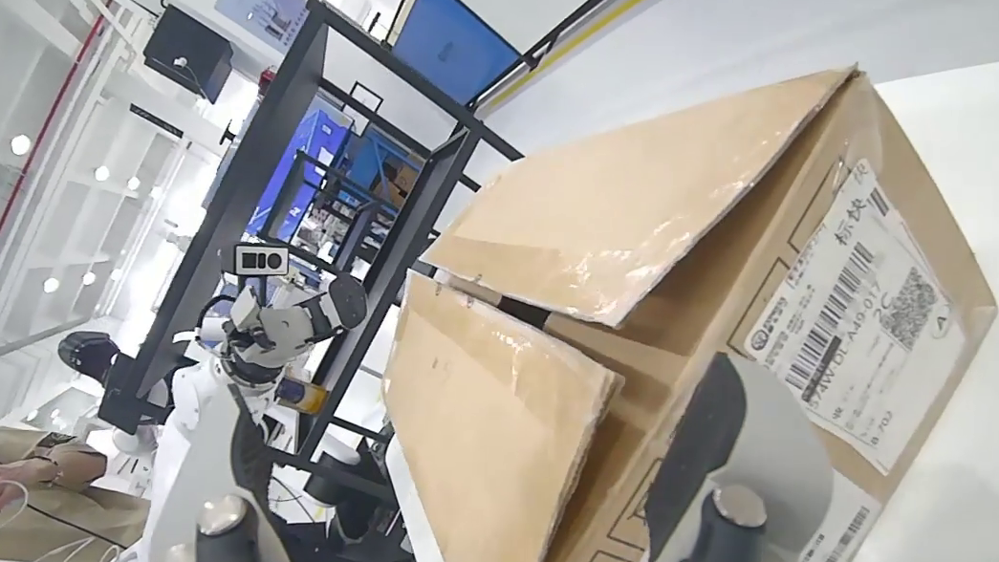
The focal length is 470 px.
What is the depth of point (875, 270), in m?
0.166
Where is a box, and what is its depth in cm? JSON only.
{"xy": [776, 225], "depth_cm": 14.6}
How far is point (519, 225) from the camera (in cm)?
28.4
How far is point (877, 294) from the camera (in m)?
0.169
